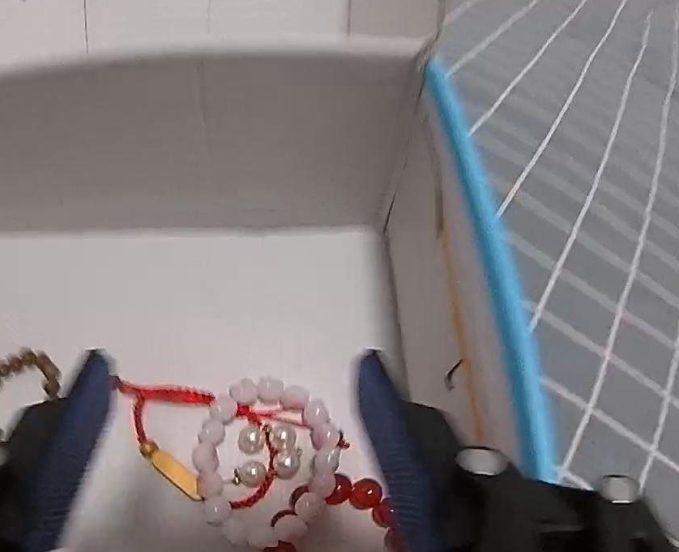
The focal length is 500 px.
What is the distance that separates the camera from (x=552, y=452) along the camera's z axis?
112 mm

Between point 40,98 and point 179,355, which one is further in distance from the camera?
point 179,355

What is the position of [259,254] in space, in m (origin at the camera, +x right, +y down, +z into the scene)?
(-0.042, -0.011, 0.264)

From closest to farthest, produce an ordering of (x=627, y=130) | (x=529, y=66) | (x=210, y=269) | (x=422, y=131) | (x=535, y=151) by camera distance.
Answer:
(x=422, y=131) → (x=210, y=269) → (x=535, y=151) → (x=627, y=130) → (x=529, y=66)

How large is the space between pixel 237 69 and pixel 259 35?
222mm

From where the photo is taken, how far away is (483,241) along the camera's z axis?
14.3 cm

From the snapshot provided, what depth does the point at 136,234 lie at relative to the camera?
0.261 meters

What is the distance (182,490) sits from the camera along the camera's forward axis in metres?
0.196

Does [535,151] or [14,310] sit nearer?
[14,310]

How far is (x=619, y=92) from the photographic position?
1.400 feet

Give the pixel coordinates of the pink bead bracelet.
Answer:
[267,472]

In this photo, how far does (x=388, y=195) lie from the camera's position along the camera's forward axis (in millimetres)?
254

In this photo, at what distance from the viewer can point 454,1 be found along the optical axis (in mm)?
491

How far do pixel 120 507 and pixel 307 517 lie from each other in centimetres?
8.3

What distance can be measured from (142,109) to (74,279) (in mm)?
108

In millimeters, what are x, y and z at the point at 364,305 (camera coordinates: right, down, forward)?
(13, 15, 255)

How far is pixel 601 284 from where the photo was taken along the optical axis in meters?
0.283

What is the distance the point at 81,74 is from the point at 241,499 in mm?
191
